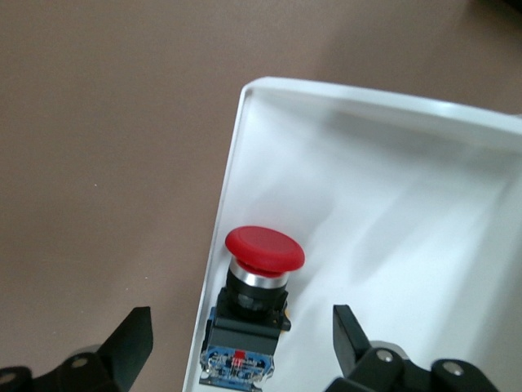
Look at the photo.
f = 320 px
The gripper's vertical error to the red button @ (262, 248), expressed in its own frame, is 3 centimeters up.
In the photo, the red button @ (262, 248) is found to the right of the gripper.
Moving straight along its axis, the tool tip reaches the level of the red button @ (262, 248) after 3 centimeters.
